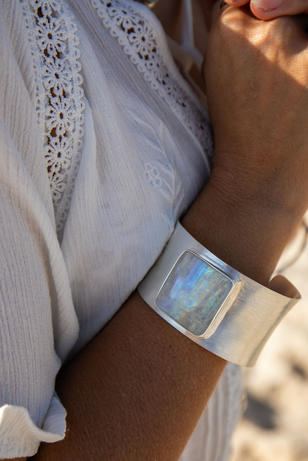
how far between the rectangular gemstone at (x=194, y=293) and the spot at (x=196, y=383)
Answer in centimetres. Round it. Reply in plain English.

The vector from the rectangular gemstone at (x=194, y=293) to the spot at (x=196, y=383) has a length of 4 centimetres.

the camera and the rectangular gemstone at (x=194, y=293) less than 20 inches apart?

yes

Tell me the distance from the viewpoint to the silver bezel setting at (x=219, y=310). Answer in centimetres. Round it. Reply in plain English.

In camera coordinates, the silver bezel setting at (x=219, y=310) has a depth of 21 centimetres.

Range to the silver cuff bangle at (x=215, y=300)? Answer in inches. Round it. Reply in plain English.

The silver cuff bangle at (x=215, y=300) has a depth from the camera of 8 inches.

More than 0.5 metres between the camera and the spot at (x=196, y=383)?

no

